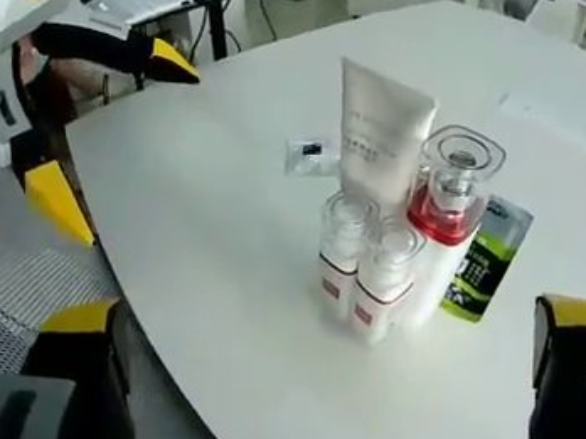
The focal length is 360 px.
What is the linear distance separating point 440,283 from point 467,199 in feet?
0.210

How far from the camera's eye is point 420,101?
153 millimetres

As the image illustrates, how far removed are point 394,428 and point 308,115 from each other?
15.40 inches

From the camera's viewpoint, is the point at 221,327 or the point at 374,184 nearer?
the point at 374,184

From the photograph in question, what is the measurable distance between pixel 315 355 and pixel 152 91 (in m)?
0.489

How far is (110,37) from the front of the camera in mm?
204

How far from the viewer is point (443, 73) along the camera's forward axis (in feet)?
1.782

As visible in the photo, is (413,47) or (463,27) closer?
(413,47)

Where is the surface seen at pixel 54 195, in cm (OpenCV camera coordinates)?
(-11.8, -0.5, 14.8)

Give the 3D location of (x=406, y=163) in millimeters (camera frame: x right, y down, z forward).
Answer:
(59, -28, 177)

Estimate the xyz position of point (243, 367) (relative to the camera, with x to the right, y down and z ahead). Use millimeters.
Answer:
(-39, 114, 252)

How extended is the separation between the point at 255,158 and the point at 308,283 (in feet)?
0.581

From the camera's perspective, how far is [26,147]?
14.9cm

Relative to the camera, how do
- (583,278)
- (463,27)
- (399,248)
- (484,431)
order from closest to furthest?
1. (399,248)
2. (484,431)
3. (583,278)
4. (463,27)

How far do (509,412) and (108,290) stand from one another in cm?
34.8

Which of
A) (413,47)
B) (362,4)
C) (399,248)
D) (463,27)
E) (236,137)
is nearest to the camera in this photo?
(399,248)

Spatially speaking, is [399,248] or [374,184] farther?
[374,184]

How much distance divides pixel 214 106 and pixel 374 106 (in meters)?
0.373

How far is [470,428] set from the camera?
202mm

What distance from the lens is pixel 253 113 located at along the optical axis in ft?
1.570

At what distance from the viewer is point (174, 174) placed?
0.400m

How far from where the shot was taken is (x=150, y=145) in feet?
1.438

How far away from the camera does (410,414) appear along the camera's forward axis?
217 mm
